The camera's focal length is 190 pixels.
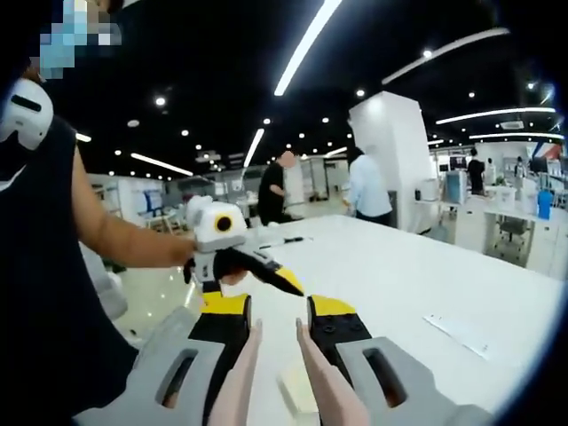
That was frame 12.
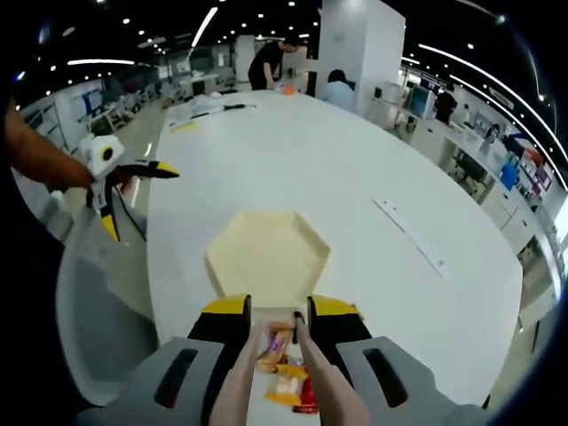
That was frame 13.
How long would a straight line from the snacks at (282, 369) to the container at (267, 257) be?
0.2 m
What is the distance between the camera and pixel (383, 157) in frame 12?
2.7 m
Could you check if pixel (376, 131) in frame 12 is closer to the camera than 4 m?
Yes
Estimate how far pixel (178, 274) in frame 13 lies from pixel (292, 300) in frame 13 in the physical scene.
0.2 m
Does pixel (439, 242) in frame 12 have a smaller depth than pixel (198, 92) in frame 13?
Yes
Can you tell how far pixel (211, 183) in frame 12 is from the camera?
5.7 m
